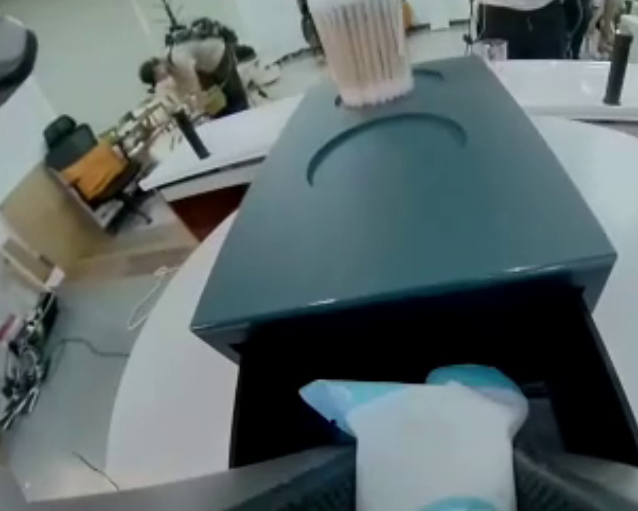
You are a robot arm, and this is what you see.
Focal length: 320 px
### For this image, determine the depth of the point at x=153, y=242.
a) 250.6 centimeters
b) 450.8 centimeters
a

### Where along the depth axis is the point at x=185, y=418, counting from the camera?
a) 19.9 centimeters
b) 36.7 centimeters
a

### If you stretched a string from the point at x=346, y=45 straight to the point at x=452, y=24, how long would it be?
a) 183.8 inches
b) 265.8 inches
b

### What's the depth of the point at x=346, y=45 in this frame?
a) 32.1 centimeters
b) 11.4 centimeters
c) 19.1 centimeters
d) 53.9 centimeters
c

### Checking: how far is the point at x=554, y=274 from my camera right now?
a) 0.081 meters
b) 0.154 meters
a

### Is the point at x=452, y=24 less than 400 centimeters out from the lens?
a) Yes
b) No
b

